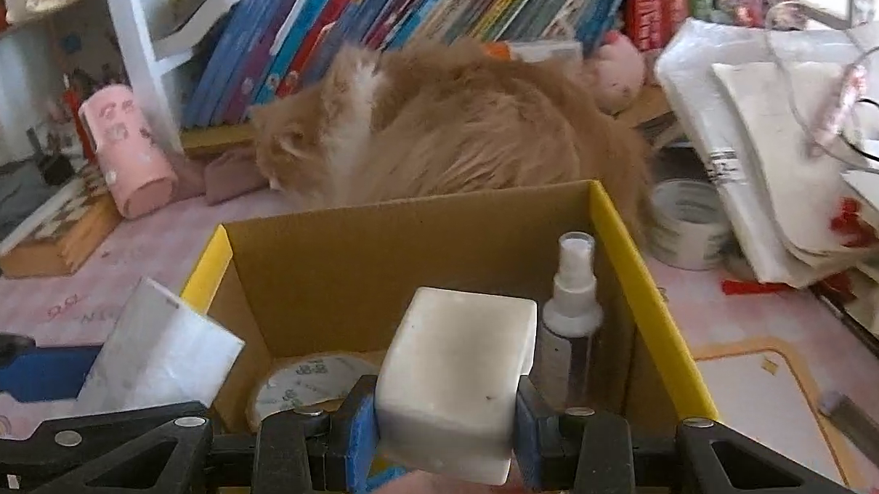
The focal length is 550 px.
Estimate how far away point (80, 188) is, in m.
0.629
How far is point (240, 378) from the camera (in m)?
0.326
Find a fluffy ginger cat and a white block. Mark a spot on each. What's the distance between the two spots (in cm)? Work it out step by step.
Fluffy ginger cat: at (431, 120), depth ≈ 44.1 cm
White block: at (460, 352), depth ≈ 13.7 cm
Difference across the image ≈ 13.8 cm
Depth difference = 44.1 − 13.7 = 30.4 cm
Straight-line distance = √(difference across the image² + depth difference²) = √(13.8² + 30.4²) = 33.4 cm
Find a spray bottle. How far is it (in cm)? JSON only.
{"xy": [573, 317], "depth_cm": 27.8}
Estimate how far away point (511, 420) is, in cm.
12.1
